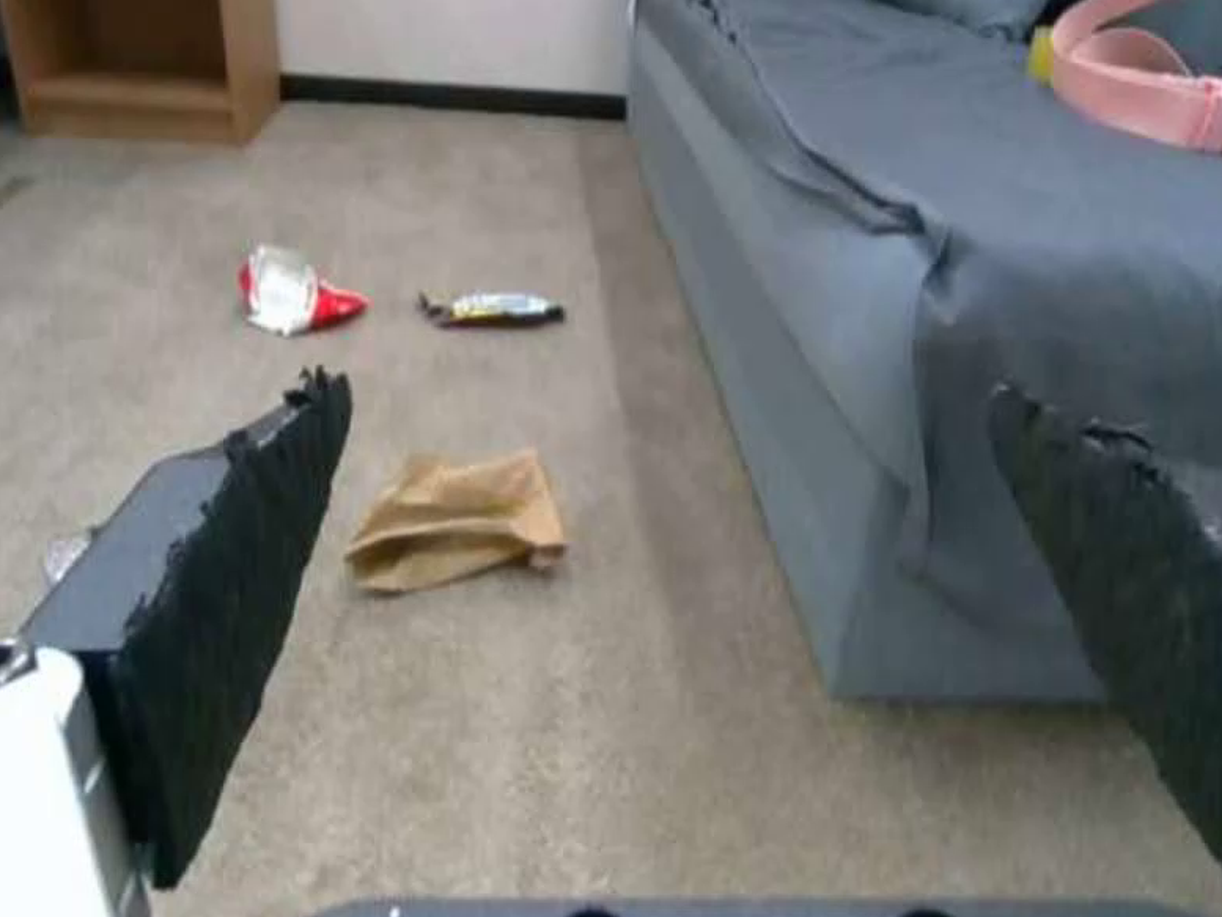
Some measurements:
<question>What's the z-distance of the brown paper at [452, 522] from the camera (m)? Round it. Just the number.</question>
<answer>0.67</answer>
<question>Give me a length estimate for the brown paper at [452, 522]. [m] Round it. Just the number.</question>
<answer>0.17</answer>
